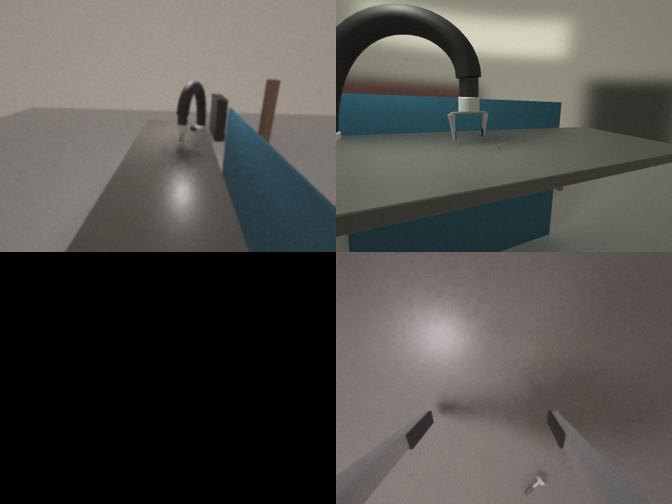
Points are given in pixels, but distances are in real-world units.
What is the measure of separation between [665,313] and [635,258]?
49 mm

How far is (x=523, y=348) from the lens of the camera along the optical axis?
10.5 centimetres

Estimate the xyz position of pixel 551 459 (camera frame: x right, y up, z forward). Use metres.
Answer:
(0.053, -0.093, 0.148)

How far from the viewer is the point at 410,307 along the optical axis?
0.303 ft

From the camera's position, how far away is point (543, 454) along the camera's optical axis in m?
0.14

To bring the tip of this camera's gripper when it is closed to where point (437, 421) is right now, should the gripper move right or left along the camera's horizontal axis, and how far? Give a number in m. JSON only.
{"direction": "left", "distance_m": 0.053}

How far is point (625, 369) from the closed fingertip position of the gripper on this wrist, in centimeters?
12.5

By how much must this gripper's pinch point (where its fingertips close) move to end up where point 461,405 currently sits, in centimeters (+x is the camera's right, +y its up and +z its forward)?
(-2.8, 0.7, 1.3)

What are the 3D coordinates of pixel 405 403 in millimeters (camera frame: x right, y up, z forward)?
(-89, -23, 117)

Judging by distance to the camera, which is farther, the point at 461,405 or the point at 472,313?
the point at 461,405

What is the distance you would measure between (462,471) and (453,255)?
195mm

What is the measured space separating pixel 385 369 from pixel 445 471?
124 millimetres

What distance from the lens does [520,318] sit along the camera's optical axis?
9.8 centimetres

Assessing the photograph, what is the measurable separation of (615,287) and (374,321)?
0.17 meters

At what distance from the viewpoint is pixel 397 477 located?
0.482ft

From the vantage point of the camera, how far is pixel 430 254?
83 mm

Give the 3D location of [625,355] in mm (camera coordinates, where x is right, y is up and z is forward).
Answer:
(103, 19, 111)

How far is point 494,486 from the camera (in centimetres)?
15.9

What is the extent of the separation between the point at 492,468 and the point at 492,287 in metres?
0.18

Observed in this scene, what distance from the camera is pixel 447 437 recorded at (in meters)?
0.13

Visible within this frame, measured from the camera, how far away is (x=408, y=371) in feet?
0.35

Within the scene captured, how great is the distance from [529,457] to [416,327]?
0.16m

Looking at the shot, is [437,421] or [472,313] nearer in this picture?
[472,313]
